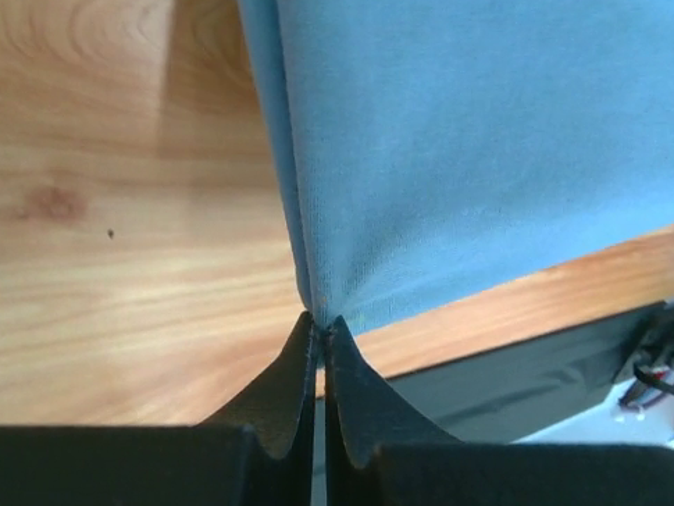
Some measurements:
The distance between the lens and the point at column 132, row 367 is 195 millimetres.
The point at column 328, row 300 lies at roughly 144 millimetres from the camera.
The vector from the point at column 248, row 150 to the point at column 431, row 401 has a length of 216 millimetres.
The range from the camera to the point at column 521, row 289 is 309 millimetres.
